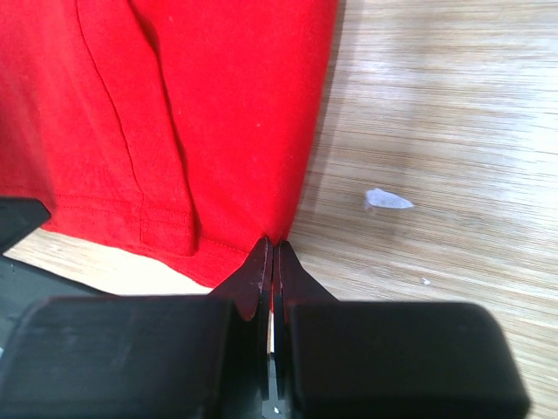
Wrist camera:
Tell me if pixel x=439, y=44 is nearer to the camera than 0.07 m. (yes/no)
No.
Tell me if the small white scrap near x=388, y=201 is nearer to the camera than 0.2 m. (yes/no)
Yes.
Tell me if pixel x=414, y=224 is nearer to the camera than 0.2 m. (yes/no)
Yes.
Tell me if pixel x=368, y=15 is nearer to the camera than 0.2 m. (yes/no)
Yes.
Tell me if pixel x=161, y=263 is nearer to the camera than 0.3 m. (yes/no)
Yes.
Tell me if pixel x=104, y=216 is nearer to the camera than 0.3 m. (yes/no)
Yes.
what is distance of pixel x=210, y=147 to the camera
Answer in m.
~0.146 m.
